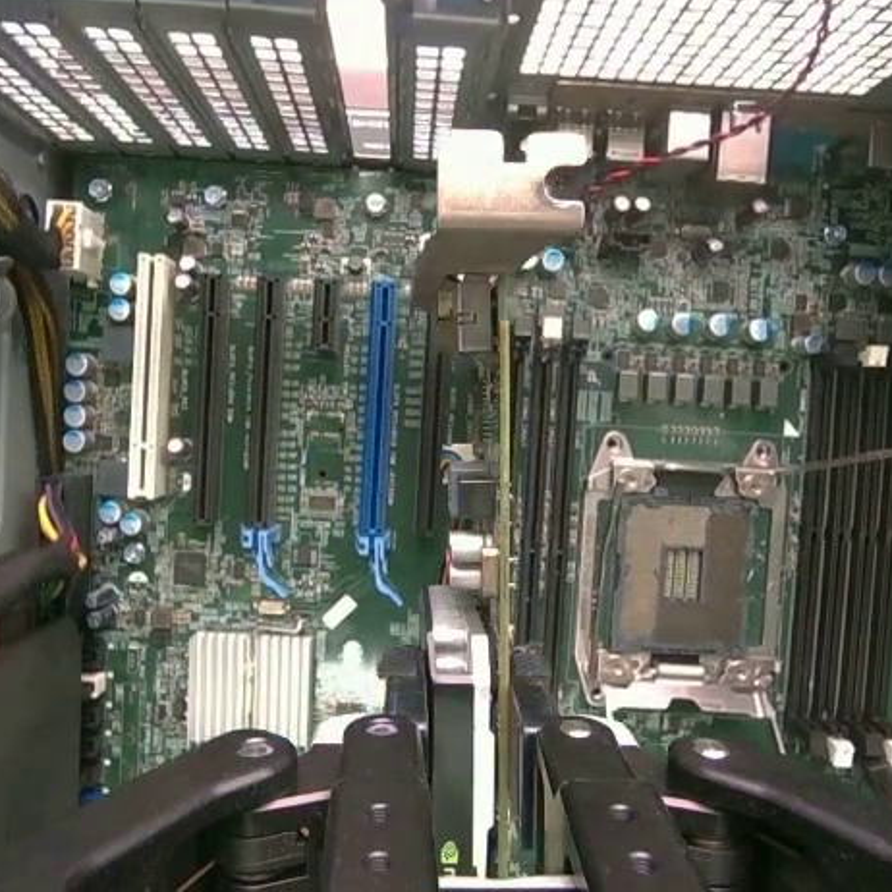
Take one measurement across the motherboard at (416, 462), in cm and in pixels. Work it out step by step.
True span ≈ 26.5 cm
Edge pixels: (92, 473), (808, 450)
Apparent span = √((808 - 92)² + (473 - 450)²) = 716 px
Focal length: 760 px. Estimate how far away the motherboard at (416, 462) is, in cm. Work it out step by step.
Depth = focal length × true span / apparent span = 760 × 26.5 / 716 = 28.1 cm
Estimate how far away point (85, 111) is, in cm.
23.5
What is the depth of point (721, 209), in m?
0.280
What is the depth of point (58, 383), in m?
0.271
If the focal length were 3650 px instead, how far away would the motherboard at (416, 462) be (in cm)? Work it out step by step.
Depth = focal length × true span / apparent span = 3650 × 26.5 / 716 = 135.1 cm
